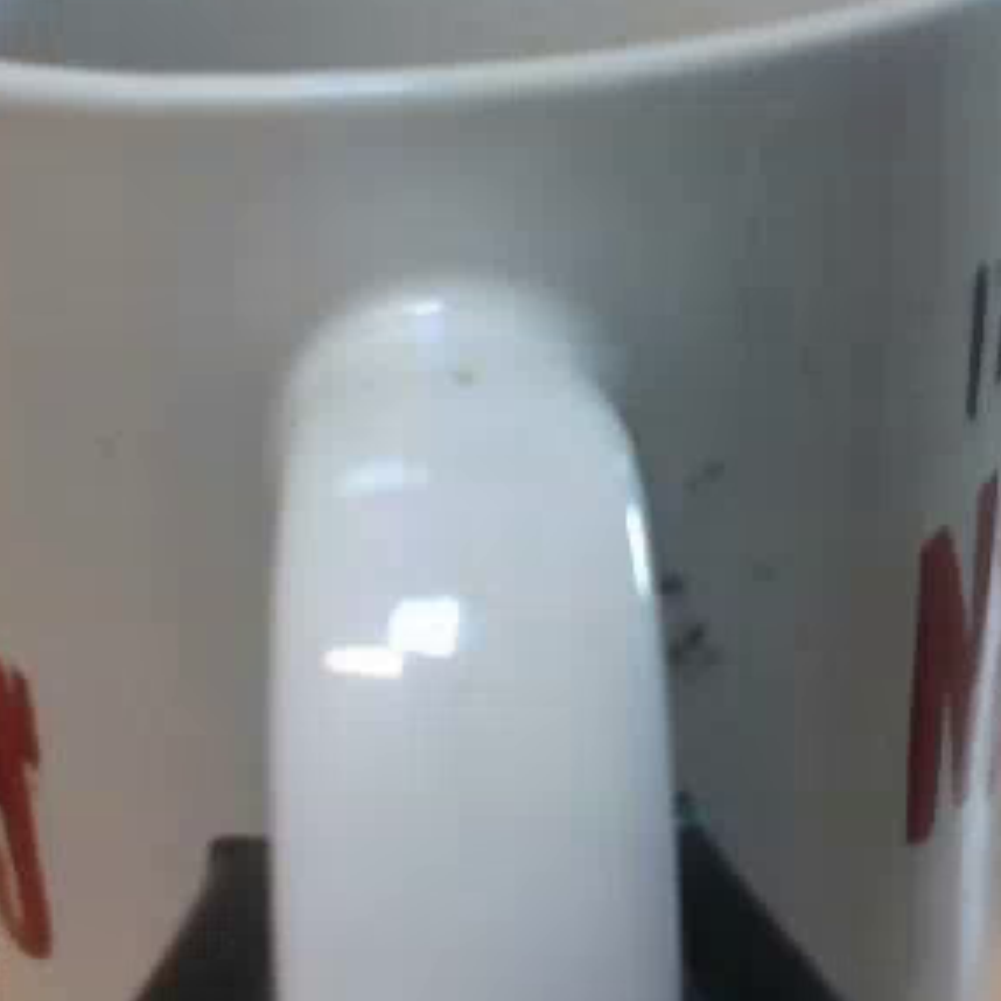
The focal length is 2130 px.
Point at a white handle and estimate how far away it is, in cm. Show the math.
Position in the image: (467, 680)
Edge pixels: (274, 792), (670, 792)
Apparent size = 670 - 274 = 396 px
True size ~ 1.7 cm
Distance = focal length * true size / apparent size = 2130 * 1.7 / 396 = 9.1 cm
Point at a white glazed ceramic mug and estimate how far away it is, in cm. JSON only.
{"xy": [516, 211], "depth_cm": 11.3}
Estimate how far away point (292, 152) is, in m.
0.110
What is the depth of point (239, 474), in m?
0.119
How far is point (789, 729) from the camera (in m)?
0.140
